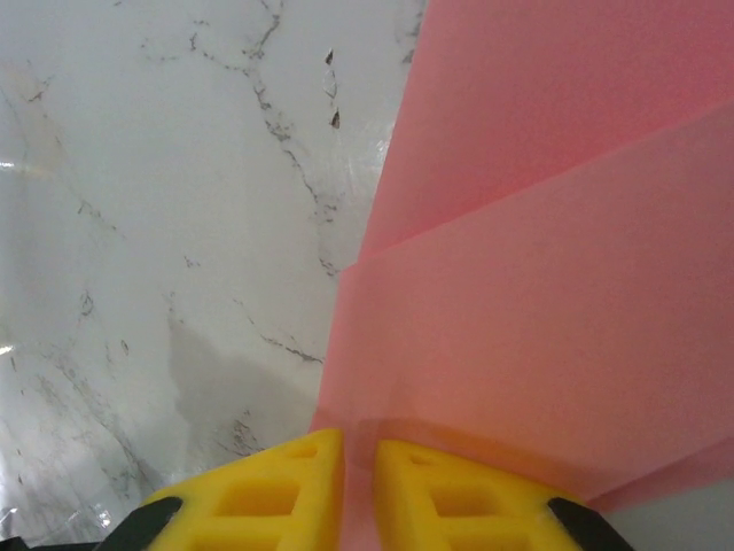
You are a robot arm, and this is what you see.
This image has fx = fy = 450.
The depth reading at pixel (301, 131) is 8.5 centimetres.
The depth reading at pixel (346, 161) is 8.0 centimetres.
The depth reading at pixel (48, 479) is 24.6 centimetres.
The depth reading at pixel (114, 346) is 15.6 centimetres.
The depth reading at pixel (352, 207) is 8.2 centimetres.
